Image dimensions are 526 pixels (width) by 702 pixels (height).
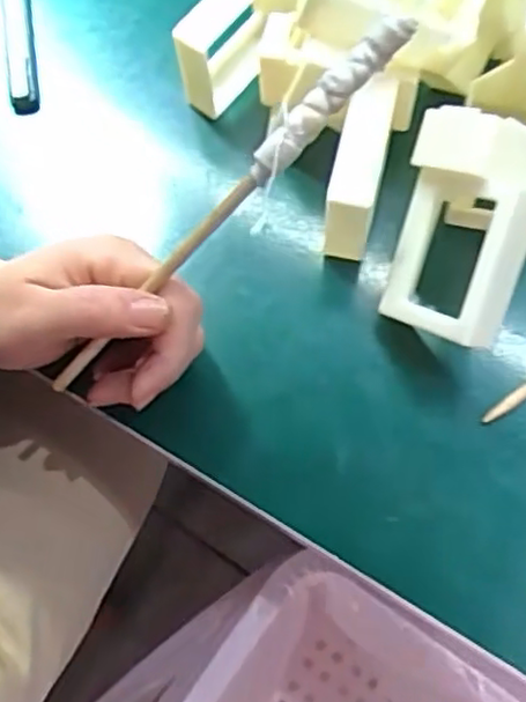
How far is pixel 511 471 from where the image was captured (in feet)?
1.172

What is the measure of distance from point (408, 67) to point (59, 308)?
192mm

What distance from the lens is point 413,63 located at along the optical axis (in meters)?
0.350

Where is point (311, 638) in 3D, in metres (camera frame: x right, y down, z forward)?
(0.046, 0.272, 0.738)

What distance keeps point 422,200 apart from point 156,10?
0.664 feet

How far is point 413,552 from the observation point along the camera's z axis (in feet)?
1.137

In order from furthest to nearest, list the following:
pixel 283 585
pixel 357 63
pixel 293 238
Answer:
pixel 283 585
pixel 293 238
pixel 357 63

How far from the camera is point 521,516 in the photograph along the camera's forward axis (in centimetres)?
35.1

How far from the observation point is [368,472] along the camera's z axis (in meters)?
0.358

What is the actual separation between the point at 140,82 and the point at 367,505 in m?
0.261

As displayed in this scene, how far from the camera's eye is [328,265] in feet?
1.287

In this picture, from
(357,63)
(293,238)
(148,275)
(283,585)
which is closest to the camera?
(357,63)

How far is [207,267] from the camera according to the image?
0.394 m

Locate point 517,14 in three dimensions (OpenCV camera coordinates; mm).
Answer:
(127, -168, 381)

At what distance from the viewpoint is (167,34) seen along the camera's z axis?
43.1 cm

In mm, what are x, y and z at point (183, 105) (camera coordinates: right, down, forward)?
(-43, -134, 422)

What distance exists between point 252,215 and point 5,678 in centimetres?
29.8

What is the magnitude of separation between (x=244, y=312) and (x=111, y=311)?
0.099 meters

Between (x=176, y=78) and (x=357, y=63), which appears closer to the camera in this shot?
(x=357, y=63)

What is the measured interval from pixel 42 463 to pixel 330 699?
402mm

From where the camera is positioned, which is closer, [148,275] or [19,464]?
[148,275]

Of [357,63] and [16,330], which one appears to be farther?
[16,330]

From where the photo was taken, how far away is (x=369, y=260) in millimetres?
390
